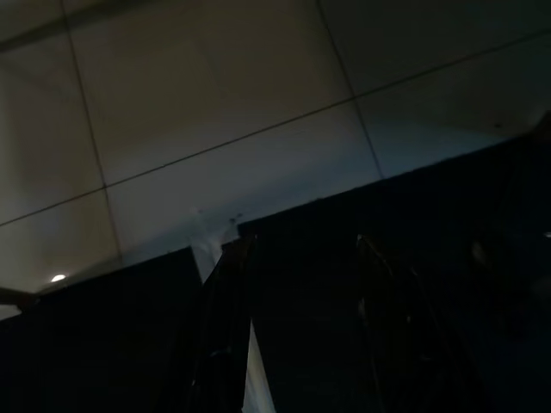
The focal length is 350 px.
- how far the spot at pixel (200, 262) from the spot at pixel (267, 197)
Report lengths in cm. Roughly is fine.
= 19
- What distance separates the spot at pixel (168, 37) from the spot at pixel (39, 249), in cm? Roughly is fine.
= 55
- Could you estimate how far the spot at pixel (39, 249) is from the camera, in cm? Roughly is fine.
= 76
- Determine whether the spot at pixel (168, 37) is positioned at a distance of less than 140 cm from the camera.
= Yes
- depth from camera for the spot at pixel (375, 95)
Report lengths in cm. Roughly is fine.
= 72
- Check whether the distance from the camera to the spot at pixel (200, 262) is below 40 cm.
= No
